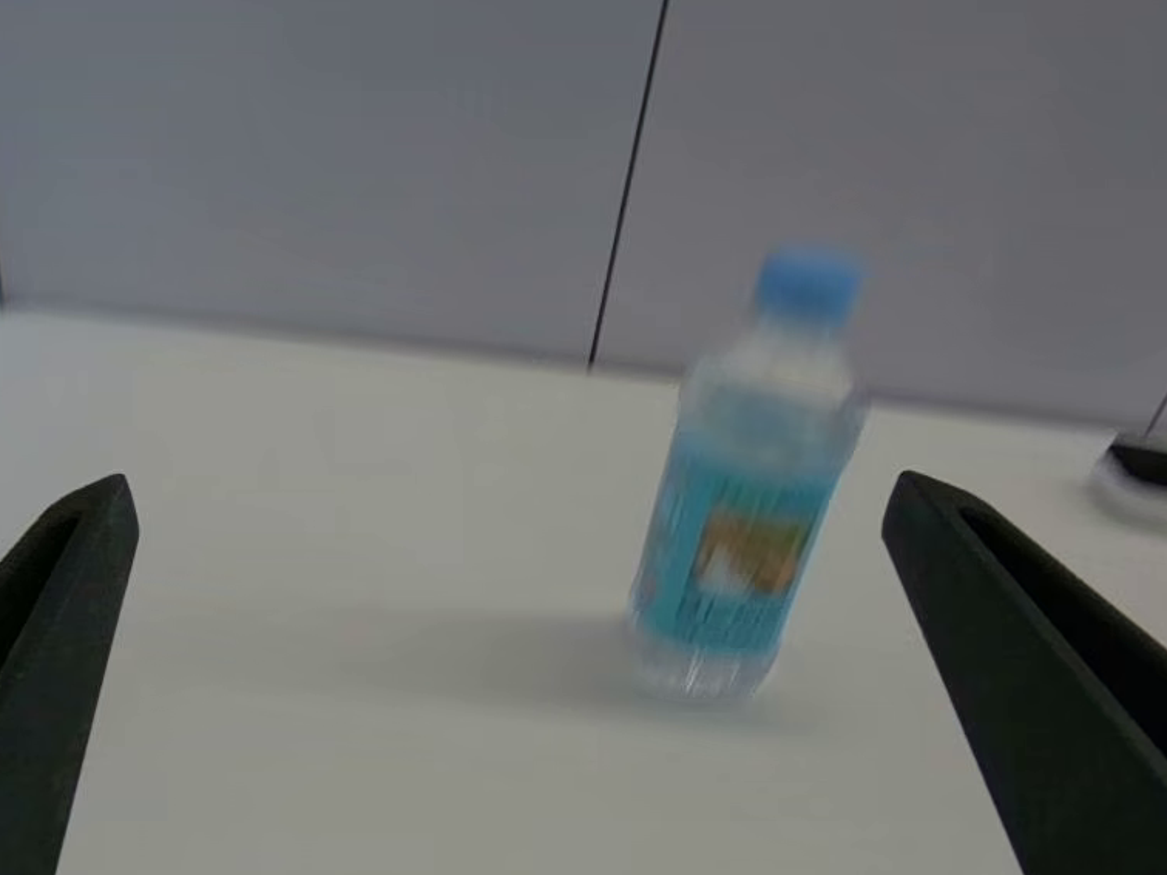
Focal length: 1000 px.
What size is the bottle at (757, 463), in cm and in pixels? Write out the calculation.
Actual size ≈ 17.8 cm
Endpoints: (701, 699), (809, 249)
Size in the image = √((809 - 701)² + (699 - 249)²) = 463 px
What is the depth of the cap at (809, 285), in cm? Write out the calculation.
Actual size ≈ 3.2 cm
Endpoints: (757, 276), (856, 294)
Size in the image = √((856 - 757)² + (294 - 276)²) = 101 px
Depth = focal length × actual size / size in the image = 1000 × 3.2 / 101 = 31.7 cm
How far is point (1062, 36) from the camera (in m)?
0.57
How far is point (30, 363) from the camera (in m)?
0.60
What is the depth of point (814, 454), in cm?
34.3
